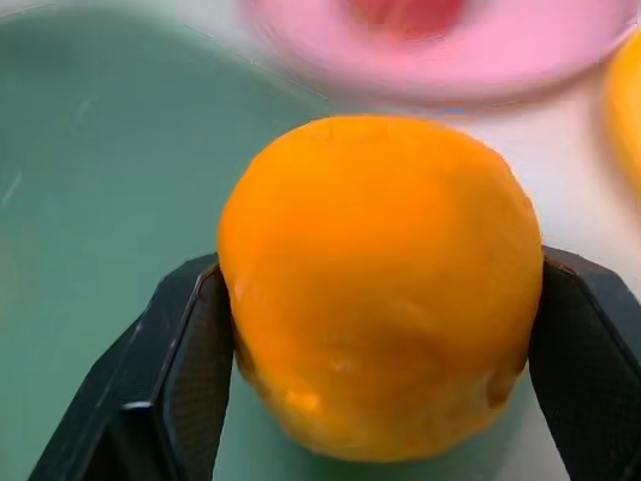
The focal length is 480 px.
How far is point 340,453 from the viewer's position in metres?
0.08

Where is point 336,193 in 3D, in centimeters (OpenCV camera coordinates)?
(0.2, -0.8, 7.5)

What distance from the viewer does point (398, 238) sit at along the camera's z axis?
0.07 m

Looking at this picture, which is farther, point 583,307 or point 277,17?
point 277,17

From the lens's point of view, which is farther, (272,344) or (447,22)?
(447,22)

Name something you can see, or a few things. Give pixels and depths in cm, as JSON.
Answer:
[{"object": "orange", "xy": [378, 273], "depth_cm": 6.9}]

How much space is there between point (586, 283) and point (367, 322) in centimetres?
3.4

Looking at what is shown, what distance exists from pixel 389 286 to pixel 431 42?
18.4 centimetres

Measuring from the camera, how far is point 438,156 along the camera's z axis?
0.259 feet

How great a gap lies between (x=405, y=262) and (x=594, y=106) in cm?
16.8

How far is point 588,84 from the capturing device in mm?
198

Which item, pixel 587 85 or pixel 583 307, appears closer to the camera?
pixel 583 307

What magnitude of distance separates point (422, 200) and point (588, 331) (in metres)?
0.03

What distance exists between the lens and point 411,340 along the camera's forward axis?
0.219 ft

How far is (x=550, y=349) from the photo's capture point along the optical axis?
79 mm

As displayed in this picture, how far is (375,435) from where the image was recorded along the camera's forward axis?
0.07 m

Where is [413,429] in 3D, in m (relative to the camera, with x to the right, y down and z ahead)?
(0.014, 0.029, 0.073)

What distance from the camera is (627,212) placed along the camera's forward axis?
0.541 feet
